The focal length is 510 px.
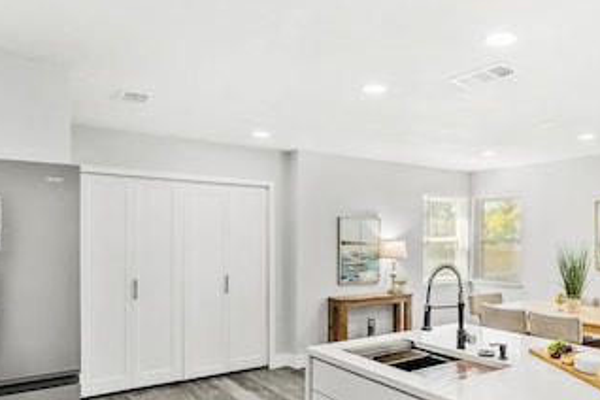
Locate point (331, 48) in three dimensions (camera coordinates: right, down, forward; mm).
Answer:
(193, -804, 2795)

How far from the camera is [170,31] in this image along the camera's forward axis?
275 cm

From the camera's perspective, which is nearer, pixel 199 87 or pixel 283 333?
pixel 199 87

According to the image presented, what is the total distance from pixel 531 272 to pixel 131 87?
16.9ft

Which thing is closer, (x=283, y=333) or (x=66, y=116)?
(x=66, y=116)

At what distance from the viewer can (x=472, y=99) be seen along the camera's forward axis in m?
3.56

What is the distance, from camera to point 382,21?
2407mm

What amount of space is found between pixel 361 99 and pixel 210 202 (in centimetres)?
248

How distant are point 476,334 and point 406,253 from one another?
3796 millimetres

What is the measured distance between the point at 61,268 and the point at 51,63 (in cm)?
132

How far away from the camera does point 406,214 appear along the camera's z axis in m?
6.73

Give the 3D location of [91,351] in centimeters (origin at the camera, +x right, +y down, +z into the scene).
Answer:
(-182, 140, 509)

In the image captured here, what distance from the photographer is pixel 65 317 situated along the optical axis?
265cm

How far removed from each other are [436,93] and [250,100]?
138cm

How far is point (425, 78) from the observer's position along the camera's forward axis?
125 inches

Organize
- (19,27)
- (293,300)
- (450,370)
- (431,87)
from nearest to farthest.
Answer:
(450,370) → (19,27) → (431,87) → (293,300)

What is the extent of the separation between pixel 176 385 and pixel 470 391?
419cm

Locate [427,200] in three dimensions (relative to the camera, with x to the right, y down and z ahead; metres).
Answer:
(1.82, 0.01, 6.98)

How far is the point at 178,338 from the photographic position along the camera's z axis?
5.45m

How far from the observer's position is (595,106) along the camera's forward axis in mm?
3531

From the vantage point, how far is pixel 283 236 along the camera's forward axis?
237 inches

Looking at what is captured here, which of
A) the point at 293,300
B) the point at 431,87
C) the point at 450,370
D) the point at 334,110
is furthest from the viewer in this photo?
the point at 293,300

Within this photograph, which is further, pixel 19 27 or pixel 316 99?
pixel 316 99
